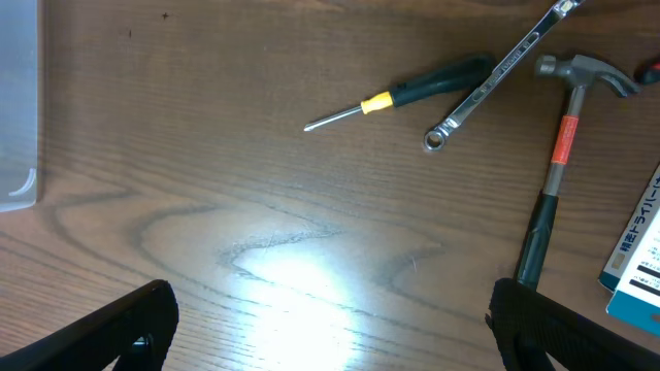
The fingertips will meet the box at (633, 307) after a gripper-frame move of 20.9 cm to the right, 10.0 cm down and 10.1 cm forward.
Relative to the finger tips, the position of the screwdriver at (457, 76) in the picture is higher.
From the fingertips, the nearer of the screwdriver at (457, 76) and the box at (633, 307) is the screwdriver.
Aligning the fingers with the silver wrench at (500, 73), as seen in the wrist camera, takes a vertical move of 4.3 cm up.
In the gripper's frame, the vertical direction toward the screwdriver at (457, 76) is up.
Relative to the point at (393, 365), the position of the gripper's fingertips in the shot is higher.
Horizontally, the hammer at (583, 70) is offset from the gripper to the right.
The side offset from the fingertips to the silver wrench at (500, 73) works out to 12.8 cm to the right.
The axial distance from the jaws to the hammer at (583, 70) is 17.8 cm.
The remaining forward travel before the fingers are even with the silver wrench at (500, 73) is 18.9 cm.
